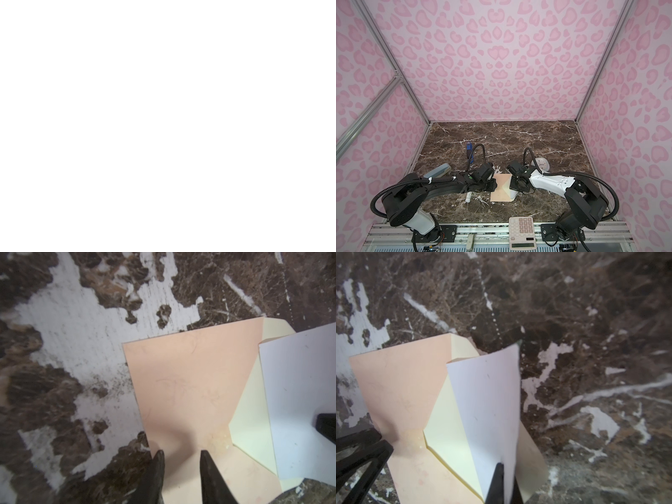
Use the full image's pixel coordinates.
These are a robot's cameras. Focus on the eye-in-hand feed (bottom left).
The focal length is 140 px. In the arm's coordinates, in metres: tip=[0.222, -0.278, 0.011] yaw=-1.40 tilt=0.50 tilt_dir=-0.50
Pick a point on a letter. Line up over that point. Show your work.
Letter: pixel (323, 382)
Where the gripper would land: (177, 453)
Offset right in the image ≈ 0.115 m
Offset up in the image ≈ 0.046 m
Image right, in the arm's axes = (cos(yaw), sin(yaw)) = (cos(-1.40), sin(-1.40)) = (0.170, -0.985)
Image up, in the arm's axes = (-sin(yaw), cos(yaw)) = (0.985, 0.170)
Move = offset right * image right + offset up * image up = 0.115 * (0.170, -0.985) + 0.046 * (0.985, 0.170) = (0.065, -0.105) m
Goal = tip + move = (0.222, -0.278) + (0.065, -0.105) = (0.287, -0.383) m
Length of the move = sqrt(0.065^2 + (-0.105)^2) = 0.123 m
Lined up already (within 0.02 m)? 0.123 >= 0.02, so no
